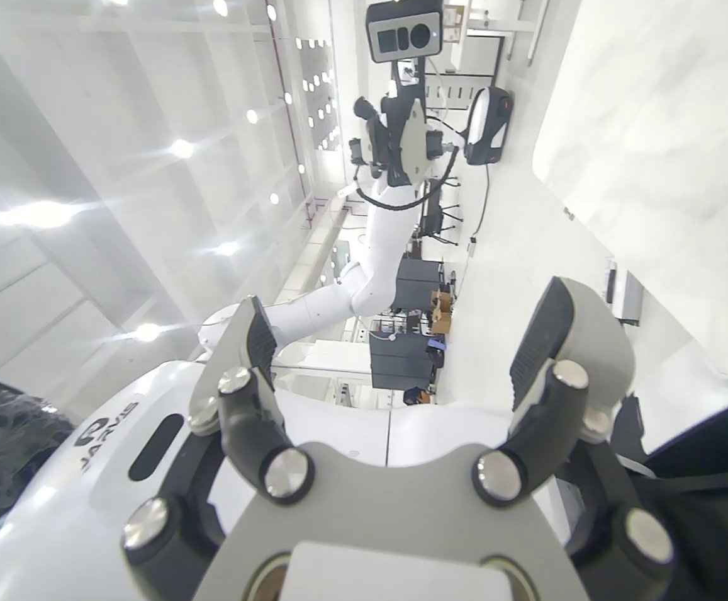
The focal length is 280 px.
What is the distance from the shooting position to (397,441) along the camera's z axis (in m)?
0.36

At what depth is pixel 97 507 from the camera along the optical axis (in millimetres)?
324

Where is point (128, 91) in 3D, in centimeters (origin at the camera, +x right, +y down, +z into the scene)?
(-323.5, -293.6, 407.5)

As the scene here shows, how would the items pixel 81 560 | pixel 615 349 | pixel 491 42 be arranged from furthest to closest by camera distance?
pixel 491 42 > pixel 81 560 > pixel 615 349

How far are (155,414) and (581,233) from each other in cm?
176.7

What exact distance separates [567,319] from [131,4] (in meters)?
6.37

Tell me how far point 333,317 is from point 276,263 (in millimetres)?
6650

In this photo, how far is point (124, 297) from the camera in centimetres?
469.1

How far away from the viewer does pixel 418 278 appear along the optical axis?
17.193 ft

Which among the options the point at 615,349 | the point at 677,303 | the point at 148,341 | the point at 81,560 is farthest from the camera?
the point at 148,341

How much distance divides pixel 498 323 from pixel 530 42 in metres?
2.42

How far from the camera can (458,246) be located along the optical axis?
438.2 cm

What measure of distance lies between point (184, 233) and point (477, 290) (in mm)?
4808

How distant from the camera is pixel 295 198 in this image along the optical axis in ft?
23.77

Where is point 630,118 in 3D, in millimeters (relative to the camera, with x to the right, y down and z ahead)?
(311, -211, 273)

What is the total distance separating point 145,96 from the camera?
4.24 meters

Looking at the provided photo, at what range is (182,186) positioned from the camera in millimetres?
4860

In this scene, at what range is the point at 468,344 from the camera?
11.857ft

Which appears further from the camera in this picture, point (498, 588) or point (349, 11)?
point (349, 11)

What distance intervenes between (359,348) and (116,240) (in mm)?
4393

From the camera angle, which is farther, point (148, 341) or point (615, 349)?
point (148, 341)

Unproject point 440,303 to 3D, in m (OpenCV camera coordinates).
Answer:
(1.366, 0.029, 4.842)
